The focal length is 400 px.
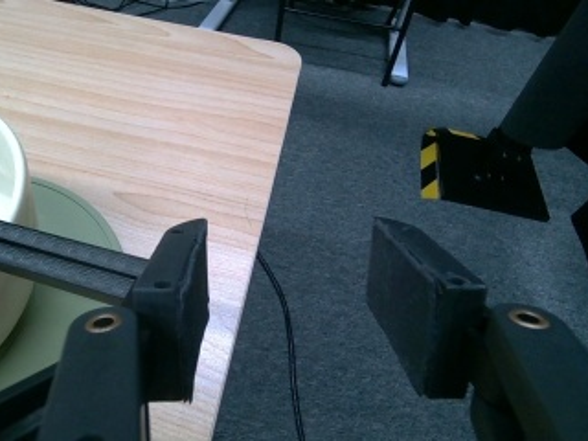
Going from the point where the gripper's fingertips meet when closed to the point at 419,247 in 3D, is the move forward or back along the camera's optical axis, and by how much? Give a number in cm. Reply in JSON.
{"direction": "back", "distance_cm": 2.6}

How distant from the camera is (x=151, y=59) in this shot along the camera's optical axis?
0.948ft

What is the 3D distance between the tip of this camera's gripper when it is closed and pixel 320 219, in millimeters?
1005

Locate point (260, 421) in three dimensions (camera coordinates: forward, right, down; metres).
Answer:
(0.779, -0.068, 0.395)

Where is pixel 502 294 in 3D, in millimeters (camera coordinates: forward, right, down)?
(1065, 525, 189)

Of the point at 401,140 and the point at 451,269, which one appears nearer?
the point at 451,269

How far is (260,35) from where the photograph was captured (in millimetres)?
1646

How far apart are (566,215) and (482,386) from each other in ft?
4.778

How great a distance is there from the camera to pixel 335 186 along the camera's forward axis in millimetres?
1199

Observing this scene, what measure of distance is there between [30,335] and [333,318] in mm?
835

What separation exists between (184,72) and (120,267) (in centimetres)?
23.4

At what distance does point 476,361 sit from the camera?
0.073 m

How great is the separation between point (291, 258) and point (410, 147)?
24.59 inches

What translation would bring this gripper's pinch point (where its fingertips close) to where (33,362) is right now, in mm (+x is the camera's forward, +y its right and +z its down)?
(30, -97, 48)

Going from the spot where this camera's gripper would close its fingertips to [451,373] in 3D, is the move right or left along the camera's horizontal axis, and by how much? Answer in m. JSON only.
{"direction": "right", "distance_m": 0.031}

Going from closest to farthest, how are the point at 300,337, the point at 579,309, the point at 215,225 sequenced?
1. the point at 215,225
2. the point at 300,337
3. the point at 579,309

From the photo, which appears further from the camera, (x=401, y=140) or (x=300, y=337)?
(x=401, y=140)

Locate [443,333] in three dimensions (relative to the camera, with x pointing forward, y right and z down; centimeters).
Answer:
(7.4, 2.6, 2.0)

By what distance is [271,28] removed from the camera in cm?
169.7

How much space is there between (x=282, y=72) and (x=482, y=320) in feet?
0.883

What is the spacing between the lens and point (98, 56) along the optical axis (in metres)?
0.281

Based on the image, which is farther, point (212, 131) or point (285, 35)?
point (285, 35)

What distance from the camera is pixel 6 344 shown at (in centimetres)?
14.4

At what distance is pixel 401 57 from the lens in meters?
1.637

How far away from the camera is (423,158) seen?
4.382 feet

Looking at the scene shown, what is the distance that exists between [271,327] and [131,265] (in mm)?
848

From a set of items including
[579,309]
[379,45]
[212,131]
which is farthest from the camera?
[379,45]
